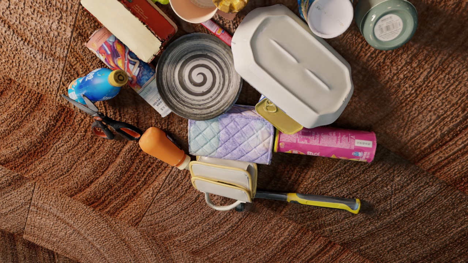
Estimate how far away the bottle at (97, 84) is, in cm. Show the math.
Opposite edges: (67, 90), (127, 78)
Real span across the view ≈ 12.8 cm
Span in pixels = √((127 − 67)² + (90 − 78)²) = 61 px
Focal length ≈ 340 px
Distance from the camera = focal length × real span / span in pixels = 340 × 12.8 / 61 = 71.3 cm
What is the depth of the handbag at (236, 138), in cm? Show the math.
Opposite edges: (187, 126), (273, 137)
Real span across the view ≈ 19.6 cm
Span in pixels = √((273 − 187)² + (137 − 126)²) = 87 px
Distance from the camera = focal length × real span / span in pixels = 340 × 19.6 / 87 = 76.6 cm
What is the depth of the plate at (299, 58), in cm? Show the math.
Opposite edges: (241, 21), (342, 111)
Real span across the view ≈ 25.1 cm
Span in pixels = √((342 − 241)² + (111 − 21)²) = 135 px
Distance from the camera = focal length × real span / span in pixels = 340 × 25.1 / 135 = 63.2 cm
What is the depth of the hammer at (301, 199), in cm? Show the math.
Opposite edges: (255, 191), (360, 207)
Real span across the view ≈ 27.5 cm
Span in pixels = √((360 − 255)² + (207 − 191)²) = 106 px
Distance from the camera = focal length × real span / span in pixels = 340 × 27.5 / 106 = 88.2 cm
